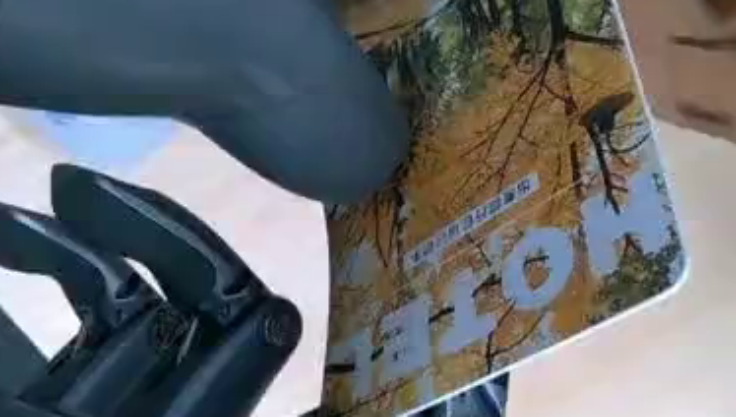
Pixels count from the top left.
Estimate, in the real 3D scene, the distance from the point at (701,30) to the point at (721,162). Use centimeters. 16.9
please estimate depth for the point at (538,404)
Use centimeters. 37.8
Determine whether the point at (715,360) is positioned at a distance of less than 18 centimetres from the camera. no
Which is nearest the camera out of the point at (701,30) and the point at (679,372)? point at (701,30)
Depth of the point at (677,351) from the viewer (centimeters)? 38.9
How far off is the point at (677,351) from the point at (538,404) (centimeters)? 7.2
